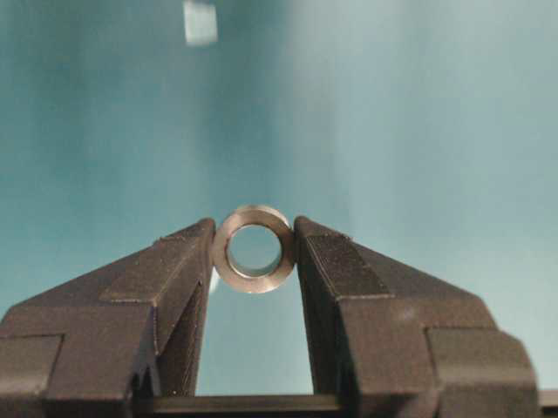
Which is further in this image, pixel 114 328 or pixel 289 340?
pixel 289 340

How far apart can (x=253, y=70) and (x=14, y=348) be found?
157 mm

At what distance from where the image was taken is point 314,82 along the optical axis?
212 mm

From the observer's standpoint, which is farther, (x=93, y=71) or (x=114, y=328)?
(x=93, y=71)

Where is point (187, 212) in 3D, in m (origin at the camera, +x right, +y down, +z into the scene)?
(-0.031, 0.003, 0.213)

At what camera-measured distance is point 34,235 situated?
0.21 metres

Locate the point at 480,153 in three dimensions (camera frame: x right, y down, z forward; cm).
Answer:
(8.2, -2.0, 21.4)

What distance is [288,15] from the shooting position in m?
0.21

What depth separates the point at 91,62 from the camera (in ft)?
0.68

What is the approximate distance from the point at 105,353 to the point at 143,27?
0.16m

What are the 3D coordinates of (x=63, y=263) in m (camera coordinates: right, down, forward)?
(-0.079, 0.022, 0.212)

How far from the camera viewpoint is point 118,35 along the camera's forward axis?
8.16 inches

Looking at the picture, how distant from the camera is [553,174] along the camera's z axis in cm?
21.4

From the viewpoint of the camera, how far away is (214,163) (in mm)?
213

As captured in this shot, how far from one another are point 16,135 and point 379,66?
0.461ft

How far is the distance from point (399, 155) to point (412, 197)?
0.056 ft

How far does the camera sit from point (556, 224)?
0.21 m

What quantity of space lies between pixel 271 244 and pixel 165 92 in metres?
0.07

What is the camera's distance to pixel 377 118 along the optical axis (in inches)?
8.40

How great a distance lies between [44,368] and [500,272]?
187 millimetres
